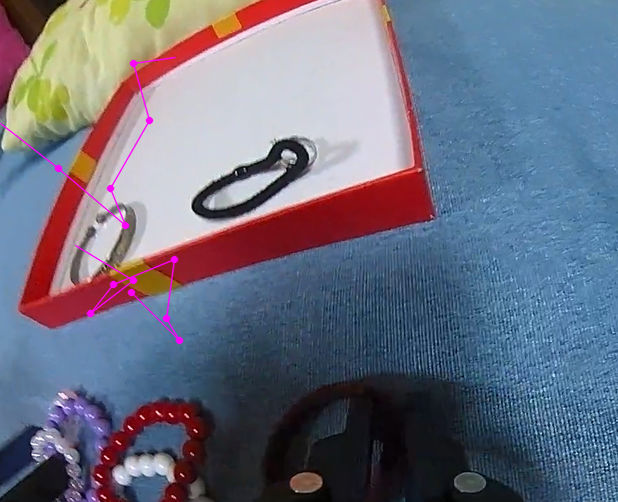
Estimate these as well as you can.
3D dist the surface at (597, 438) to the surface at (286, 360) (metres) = 0.114
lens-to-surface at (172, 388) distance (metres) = 0.168
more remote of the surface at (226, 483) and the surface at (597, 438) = surface at (226, 483)
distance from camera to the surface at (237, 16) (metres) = 0.331
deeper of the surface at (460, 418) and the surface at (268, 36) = surface at (268, 36)
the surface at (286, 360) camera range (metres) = 0.152
